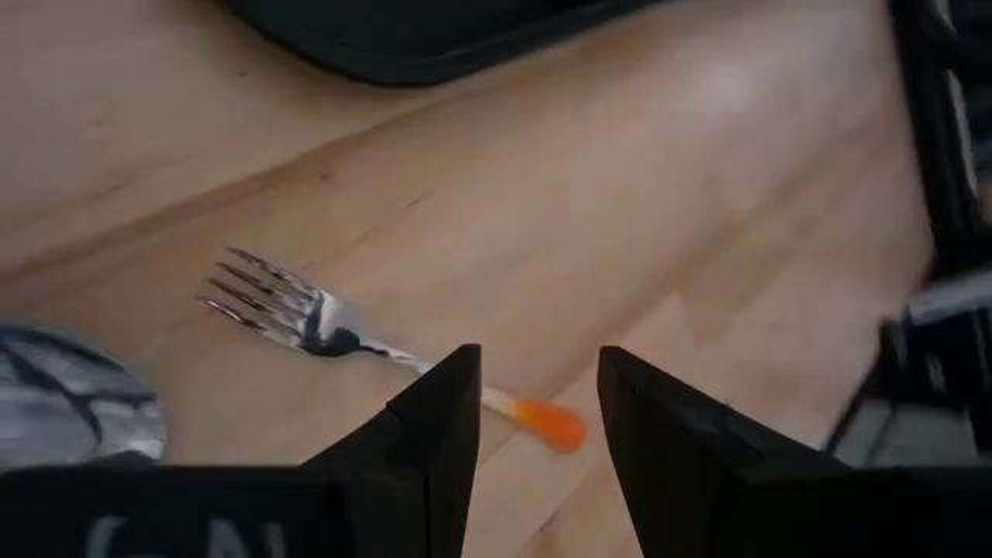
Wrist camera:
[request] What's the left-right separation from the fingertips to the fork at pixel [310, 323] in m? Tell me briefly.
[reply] For the fork at pixel [310, 323]: 0.075m to the left.
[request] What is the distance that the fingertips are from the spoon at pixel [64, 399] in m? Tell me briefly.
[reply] approx 0.129m
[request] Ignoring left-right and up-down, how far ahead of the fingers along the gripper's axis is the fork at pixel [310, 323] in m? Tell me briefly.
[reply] Roughly 0.061m.
